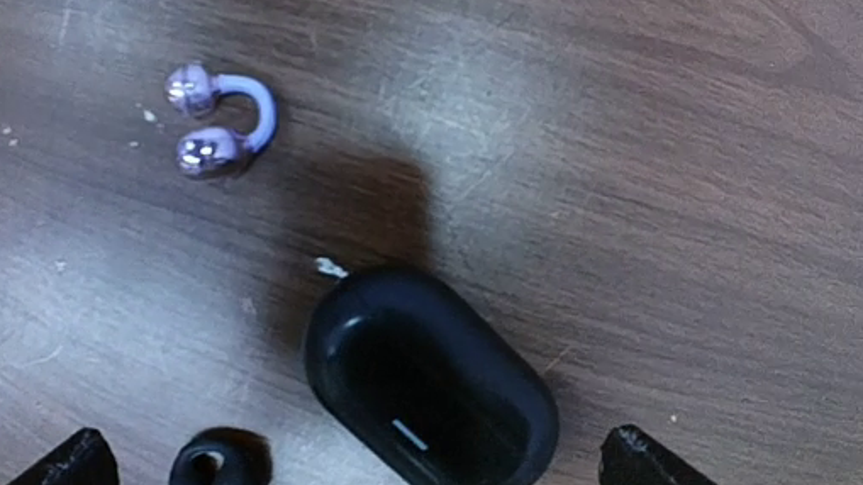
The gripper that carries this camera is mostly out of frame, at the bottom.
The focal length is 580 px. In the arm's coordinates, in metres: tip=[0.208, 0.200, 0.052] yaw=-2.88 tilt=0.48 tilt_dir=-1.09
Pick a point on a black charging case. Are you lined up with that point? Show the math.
Black charging case: pixel (406, 365)
Where the gripper would land: (370, 424)
Offset right in the picture ≈ 0.008 m
Offset up in the picture ≈ 0.013 m
Picture right, in the arm's axes = (cos(yaw), sin(yaw)) = (cos(-2.88), sin(-2.88)) = (-0.966, -0.259)
Picture up, in the arm's axes = (-sin(yaw), cos(yaw)) = (0.259, -0.966)
Move = offset right × picture right + offset up × picture up = 0.008 × (-0.966, -0.259) + 0.013 × (0.259, -0.966) = (-0.004, -0.015) m
Target = tip + move = (0.208, 0.200) + (-0.004, -0.015) = (0.204, 0.185) m
Distance to move = √((-0.004)² + (-0.015)²) = 0.016 m
Lined up (within 0.02 m)? 0.016 < 0.02, so yes
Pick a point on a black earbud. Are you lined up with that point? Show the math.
Black earbud: pixel (222, 470)
Where the gripper would land: (370, 424)
Offset right in the picture ≈ -0.039 m
Offset up in the picture ≈ -0.021 m
Picture right, in the arm's axes = (cos(yaw), sin(yaw)) = (cos(-2.88), sin(-2.88)) = (-0.966, -0.259)
Picture up, in the arm's axes = (-sin(yaw), cos(yaw)) = (0.259, -0.966)
Move = offset right × picture right + offset up × picture up = -0.039 × (-0.966, -0.259) + (-0.021) × (0.259, -0.966) = (0.032, 0.030) m
Target = tip + move = (0.208, 0.200) + (0.032, 0.030) = (0.240, 0.230) m
Distance to move = √(0.032² + 0.030²) = 0.044 m
Lined up (within 0.02 m)? 0.044 ≥ 0.02, so no
